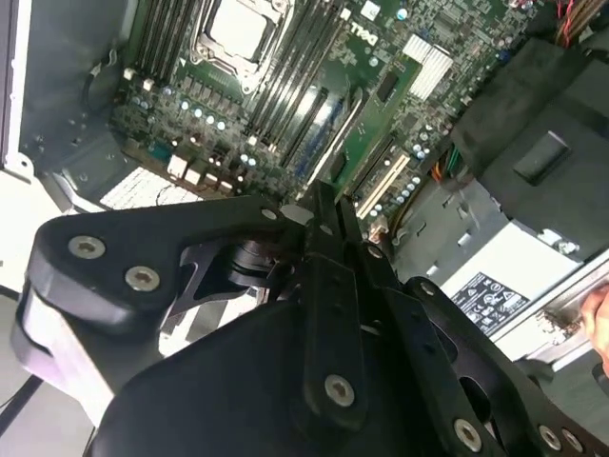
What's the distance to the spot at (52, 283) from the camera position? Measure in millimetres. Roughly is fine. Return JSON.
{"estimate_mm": 69}
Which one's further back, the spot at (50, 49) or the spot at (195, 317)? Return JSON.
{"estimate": "spot at (195, 317)"}
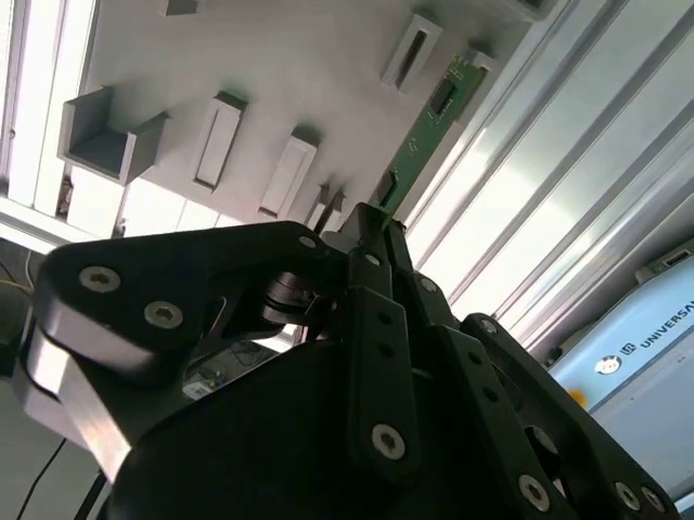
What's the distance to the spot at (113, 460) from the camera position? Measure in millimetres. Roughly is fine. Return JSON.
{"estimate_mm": 66}
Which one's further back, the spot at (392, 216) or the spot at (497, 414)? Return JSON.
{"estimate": "spot at (392, 216)"}
